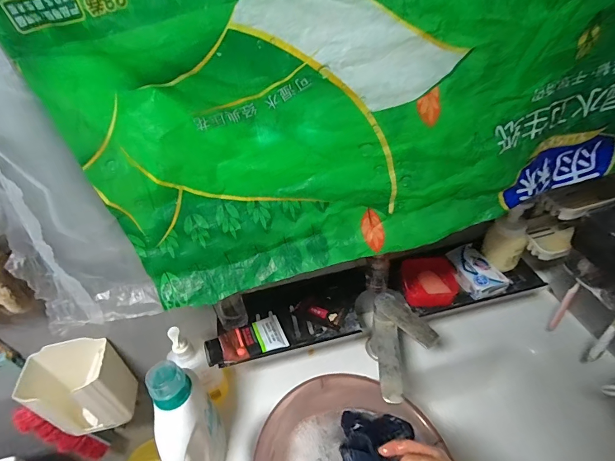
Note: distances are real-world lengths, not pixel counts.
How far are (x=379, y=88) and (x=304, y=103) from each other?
6.4 centimetres

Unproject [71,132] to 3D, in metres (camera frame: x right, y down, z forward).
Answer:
(-0.179, -0.074, 0.261)

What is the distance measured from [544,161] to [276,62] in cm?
32.7

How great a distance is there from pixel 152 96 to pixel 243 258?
0.18 m

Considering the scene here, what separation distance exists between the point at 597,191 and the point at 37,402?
1018 millimetres

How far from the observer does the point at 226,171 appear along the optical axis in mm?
324

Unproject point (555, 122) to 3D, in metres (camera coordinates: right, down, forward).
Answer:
(0.261, -0.114, 0.382)

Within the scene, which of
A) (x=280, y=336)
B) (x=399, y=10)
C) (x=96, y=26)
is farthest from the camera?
(x=280, y=336)

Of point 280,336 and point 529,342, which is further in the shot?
point 529,342

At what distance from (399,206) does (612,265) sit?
35.3 centimetres

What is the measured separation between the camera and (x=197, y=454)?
20.28 inches

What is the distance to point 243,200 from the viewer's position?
1.136ft

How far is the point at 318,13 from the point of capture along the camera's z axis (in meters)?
0.26

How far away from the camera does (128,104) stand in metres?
0.27

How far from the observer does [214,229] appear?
13.56 inches

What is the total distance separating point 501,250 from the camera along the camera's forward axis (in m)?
0.64

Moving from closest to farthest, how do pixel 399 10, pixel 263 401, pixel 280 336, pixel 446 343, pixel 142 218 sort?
1. pixel 399 10
2. pixel 142 218
3. pixel 280 336
4. pixel 263 401
5. pixel 446 343

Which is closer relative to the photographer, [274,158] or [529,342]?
[274,158]

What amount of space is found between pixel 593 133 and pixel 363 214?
277 millimetres

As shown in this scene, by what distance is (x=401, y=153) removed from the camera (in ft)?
1.11

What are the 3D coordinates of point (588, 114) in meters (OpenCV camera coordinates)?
(0.302, -0.126, 0.391)

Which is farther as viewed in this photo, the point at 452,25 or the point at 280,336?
the point at 280,336

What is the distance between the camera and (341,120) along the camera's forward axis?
30.9cm
